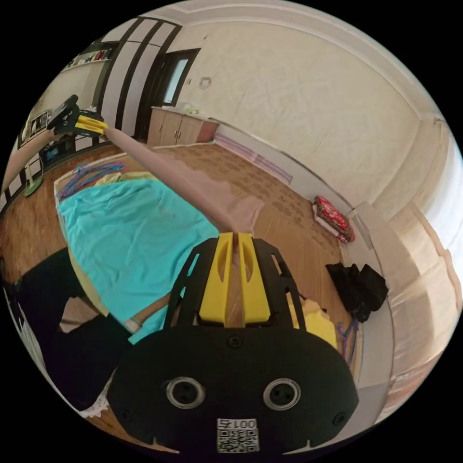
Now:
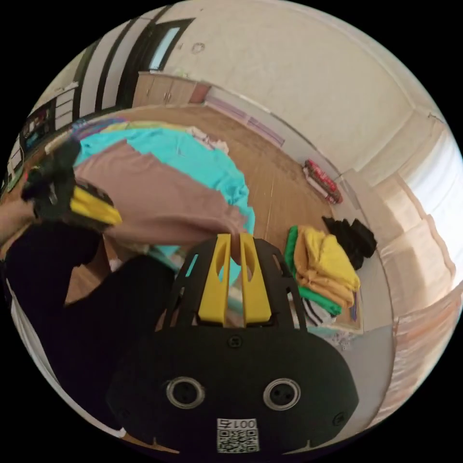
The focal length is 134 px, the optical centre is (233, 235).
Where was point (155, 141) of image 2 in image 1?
[141, 195]
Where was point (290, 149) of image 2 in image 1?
[298, 186]
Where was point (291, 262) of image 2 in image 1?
hidden
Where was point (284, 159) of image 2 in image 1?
[290, 199]
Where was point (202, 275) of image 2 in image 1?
on the gripper
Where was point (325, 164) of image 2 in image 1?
[336, 199]
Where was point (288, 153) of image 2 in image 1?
[296, 190]
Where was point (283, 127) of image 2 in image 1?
[290, 162]
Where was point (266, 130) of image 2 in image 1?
[273, 167]
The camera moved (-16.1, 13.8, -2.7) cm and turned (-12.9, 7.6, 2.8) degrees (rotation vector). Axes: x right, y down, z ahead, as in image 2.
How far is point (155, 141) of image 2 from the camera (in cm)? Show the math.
In image 1: (141, 195)
Lens distortion: too large to triangulate
Depth ≈ 43.5 cm
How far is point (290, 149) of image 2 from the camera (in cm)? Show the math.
In image 1: (298, 186)
Lens distortion: too large to triangulate
Depth ≈ 156.8 cm
